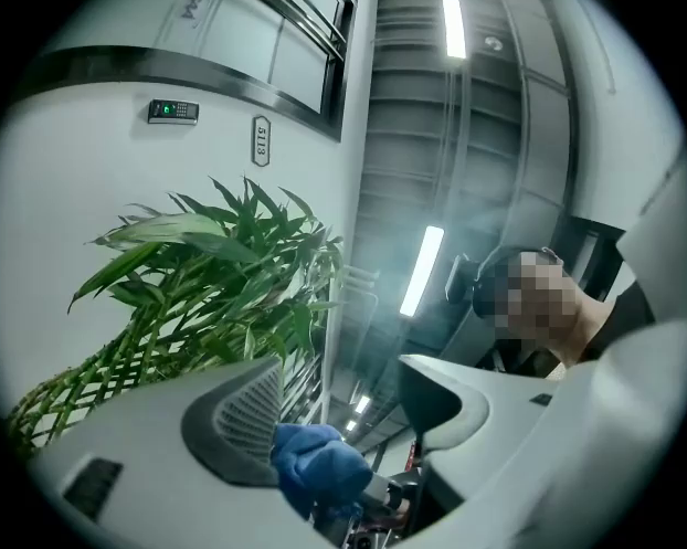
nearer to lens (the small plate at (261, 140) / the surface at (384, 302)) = small plate at (261, 140)
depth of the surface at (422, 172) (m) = 1.87
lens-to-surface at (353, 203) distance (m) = 2.24
